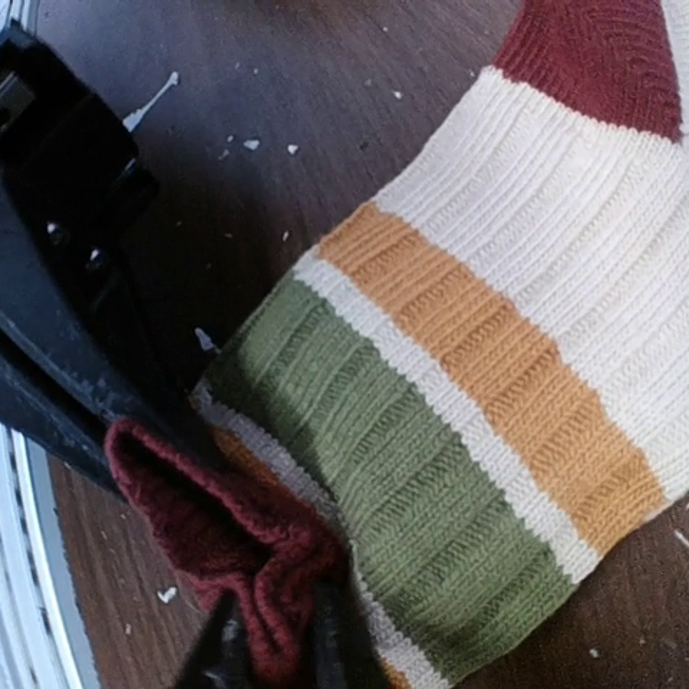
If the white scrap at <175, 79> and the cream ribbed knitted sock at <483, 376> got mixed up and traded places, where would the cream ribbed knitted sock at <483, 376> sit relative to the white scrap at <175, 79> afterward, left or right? left
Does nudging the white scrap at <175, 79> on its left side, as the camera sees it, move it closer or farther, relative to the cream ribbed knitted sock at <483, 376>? closer
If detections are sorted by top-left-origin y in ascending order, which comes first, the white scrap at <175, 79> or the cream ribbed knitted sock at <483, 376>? the white scrap
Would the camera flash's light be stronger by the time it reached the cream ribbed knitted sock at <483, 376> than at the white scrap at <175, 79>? yes
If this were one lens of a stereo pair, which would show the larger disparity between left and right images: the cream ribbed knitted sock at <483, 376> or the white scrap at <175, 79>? the cream ribbed knitted sock
